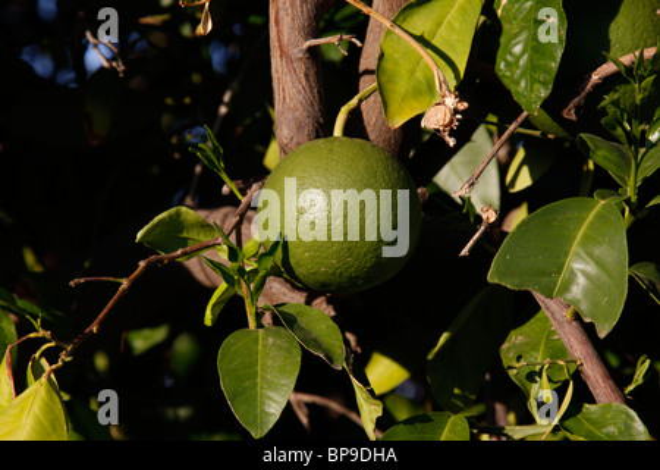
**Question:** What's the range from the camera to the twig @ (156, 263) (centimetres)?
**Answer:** Approx. 61.1 centimetres.

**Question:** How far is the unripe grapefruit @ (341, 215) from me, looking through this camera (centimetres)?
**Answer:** Approx. 58.7 centimetres.

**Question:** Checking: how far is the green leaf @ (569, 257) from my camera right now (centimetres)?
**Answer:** Approx. 57.3 centimetres.

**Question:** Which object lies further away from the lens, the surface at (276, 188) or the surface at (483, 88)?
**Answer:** The surface at (483, 88).

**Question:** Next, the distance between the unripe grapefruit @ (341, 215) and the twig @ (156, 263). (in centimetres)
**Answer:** Approx. 11.5 centimetres.

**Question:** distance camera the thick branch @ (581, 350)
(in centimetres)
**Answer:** Approx. 62.7 centimetres.

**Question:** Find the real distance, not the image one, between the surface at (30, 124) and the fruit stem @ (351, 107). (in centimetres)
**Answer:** Approx. 32.4 centimetres.

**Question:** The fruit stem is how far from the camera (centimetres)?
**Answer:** Approx. 64.8 centimetres.

